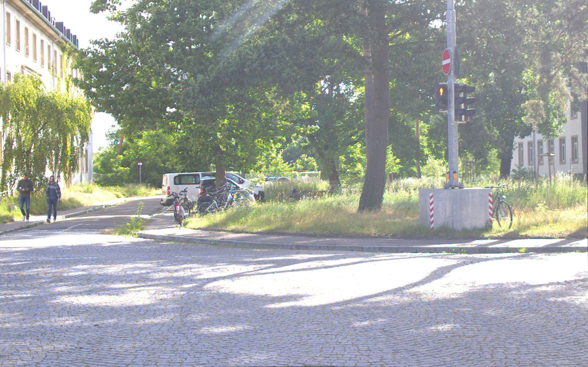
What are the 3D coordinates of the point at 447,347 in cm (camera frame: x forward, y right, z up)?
(923, 137, -147)

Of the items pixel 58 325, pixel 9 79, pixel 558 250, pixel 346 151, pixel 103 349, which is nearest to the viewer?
pixel 103 349

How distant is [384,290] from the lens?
13.6 meters

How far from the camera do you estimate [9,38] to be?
57155 millimetres

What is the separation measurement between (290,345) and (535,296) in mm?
4560

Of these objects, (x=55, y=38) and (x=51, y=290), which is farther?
(x=55, y=38)

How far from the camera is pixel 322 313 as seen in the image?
38.1ft

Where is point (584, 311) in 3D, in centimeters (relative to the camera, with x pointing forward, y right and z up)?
(1146, 319, -143)

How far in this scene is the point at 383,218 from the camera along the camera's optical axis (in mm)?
29034

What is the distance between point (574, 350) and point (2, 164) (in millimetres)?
49228

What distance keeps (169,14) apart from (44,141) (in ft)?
48.1

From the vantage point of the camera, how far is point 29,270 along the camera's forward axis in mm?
17167

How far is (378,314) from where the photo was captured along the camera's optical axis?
11.4 meters

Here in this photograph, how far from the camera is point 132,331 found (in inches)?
405

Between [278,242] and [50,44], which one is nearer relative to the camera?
[278,242]

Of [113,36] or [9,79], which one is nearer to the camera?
[113,36]

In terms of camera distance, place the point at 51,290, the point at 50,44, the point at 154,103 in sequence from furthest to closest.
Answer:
the point at 50,44 > the point at 154,103 > the point at 51,290

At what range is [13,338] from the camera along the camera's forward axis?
9.94 meters

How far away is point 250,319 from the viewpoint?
1112cm

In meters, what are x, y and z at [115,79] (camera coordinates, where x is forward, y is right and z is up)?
(42.30, -7.10, 4.00)

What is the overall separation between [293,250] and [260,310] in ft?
32.2

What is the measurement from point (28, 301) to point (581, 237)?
43.4 feet

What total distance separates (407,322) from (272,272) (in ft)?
18.0
